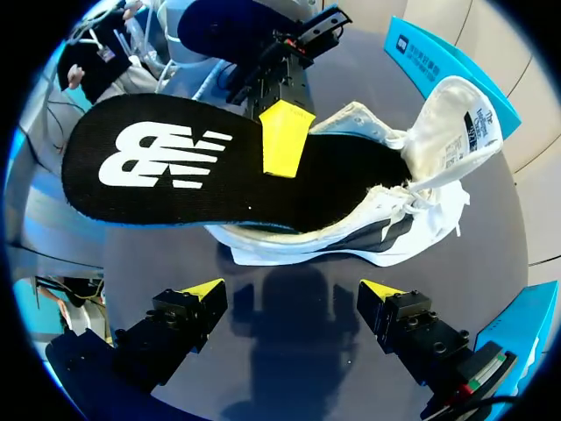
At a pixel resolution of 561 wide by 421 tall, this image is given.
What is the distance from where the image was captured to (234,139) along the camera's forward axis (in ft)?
0.267

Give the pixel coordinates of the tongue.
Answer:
(460, 115)

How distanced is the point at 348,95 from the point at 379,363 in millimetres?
405

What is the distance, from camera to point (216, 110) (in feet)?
0.242

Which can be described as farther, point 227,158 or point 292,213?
point 292,213

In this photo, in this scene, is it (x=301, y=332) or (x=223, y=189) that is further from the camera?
(x=301, y=332)

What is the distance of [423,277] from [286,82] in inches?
9.54

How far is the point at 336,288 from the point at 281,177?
13.6 cm

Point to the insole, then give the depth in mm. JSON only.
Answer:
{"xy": [167, 167], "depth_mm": 61}

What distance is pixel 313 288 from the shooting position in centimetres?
18.1

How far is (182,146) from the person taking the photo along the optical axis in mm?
64

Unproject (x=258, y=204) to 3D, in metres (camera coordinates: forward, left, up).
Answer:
(0.090, 0.017, 0.006)

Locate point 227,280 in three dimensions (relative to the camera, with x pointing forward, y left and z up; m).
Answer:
(0.185, 0.071, -0.070)

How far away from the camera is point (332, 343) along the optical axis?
0.162 meters

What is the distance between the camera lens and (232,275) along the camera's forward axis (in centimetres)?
18.6

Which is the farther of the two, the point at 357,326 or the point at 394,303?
the point at 357,326

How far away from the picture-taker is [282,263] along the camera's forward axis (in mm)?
182

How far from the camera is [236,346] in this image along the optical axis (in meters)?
0.162

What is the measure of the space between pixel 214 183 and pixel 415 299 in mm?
101
